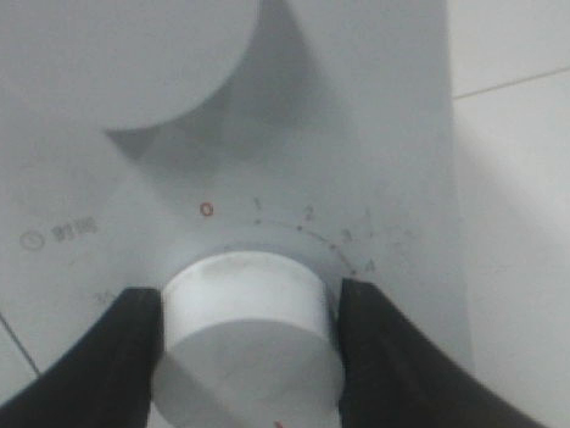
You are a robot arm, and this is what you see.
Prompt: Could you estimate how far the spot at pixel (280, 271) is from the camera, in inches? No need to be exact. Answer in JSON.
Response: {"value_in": 5}

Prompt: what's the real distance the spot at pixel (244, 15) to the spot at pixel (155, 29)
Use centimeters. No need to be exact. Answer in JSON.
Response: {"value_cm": 1}

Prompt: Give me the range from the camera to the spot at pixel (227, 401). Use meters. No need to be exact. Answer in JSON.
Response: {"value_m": 0.12}

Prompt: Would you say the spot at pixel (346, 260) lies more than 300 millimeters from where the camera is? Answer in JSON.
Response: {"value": false}

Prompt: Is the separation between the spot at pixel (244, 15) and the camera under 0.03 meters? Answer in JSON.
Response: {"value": false}

